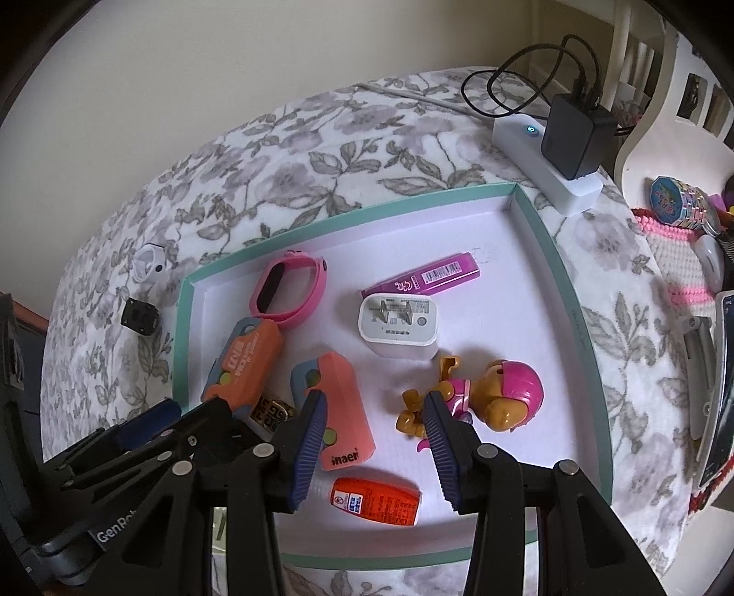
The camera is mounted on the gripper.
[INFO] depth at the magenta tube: 7.2 inches.
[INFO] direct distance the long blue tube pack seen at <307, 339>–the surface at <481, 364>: No long blue tube pack in this image.
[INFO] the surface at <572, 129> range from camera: 5.0 inches.
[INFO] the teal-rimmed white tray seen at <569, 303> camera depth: 5.8 inches.
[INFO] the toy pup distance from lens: 5.0 inches.
